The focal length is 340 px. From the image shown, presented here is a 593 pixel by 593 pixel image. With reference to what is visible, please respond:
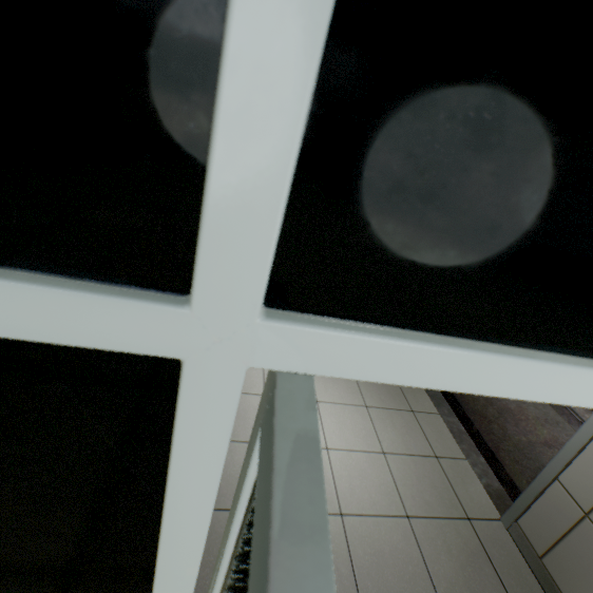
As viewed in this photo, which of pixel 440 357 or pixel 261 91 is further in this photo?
pixel 440 357

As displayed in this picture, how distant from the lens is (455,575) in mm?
2191

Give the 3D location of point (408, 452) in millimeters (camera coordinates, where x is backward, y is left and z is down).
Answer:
(-2955, -962, 1333)

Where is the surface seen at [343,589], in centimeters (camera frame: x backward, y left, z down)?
(-197, -26, 166)

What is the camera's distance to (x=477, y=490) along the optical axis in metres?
2.80

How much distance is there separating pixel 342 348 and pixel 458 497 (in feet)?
9.81

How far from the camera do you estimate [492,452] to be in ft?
10.5

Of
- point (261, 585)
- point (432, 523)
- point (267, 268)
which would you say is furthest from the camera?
point (432, 523)

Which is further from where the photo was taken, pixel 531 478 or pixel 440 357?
pixel 531 478

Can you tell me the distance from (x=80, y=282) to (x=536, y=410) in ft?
16.0

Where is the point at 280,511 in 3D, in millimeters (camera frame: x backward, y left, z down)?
(-275, 13, 171)

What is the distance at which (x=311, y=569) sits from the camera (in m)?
0.25

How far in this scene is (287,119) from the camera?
0.90 ft

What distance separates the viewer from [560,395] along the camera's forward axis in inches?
19.1

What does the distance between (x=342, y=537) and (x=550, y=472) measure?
4.75 ft

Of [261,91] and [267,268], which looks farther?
[267,268]

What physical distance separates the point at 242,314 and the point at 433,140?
0.26 m

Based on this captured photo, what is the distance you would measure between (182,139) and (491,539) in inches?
126

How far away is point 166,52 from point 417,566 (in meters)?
2.82

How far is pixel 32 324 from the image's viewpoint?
0.34 meters

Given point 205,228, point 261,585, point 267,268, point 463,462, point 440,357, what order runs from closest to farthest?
point 261,585 → point 205,228 → point 267,268 → point 440,357 → point 463,462

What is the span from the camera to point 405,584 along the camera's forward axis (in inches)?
81.8

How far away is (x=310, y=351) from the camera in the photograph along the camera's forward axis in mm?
396
